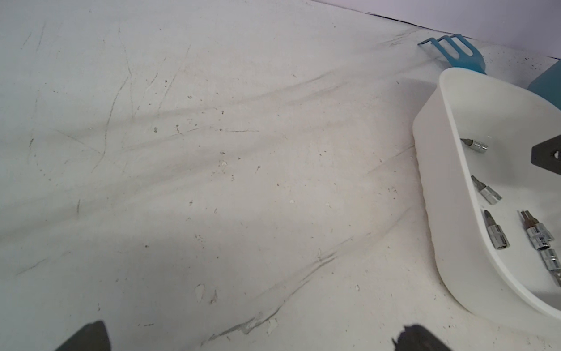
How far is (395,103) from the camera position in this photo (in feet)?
1.296

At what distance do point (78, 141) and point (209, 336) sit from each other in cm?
18.2

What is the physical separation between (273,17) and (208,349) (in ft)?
1.273

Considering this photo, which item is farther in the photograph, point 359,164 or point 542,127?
point 542,127

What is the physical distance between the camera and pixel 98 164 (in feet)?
0.776

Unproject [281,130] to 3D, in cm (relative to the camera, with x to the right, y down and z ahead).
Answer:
(-0.1, -4.4, 31.4)

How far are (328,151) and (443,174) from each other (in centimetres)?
10.5

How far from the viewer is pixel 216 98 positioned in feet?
1.023

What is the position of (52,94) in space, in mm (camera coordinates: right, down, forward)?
(-208, -69, 257)

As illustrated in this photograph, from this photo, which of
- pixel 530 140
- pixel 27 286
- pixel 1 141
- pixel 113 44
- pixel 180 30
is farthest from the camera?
pixel 530 140

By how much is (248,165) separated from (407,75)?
11.32 inches

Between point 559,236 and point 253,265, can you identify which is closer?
point 253,265

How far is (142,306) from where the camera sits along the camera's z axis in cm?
19.6

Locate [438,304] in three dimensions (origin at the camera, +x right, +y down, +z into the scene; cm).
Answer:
(12.9, 9.9, 26.3)

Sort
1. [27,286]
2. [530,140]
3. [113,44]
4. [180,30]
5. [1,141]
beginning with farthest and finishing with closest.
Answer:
[530,140], [180,30], [113,44], [1,141], [27,286]

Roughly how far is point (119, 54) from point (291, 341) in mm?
303

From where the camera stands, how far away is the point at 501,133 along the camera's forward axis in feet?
1.291

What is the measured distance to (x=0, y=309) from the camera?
17.2cm

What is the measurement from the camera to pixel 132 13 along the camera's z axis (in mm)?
344

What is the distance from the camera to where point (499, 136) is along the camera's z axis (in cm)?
39.6

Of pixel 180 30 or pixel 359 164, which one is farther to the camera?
pixel 180 30

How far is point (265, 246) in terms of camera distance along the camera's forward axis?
0.798 ft

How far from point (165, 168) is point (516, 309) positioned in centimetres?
27.8
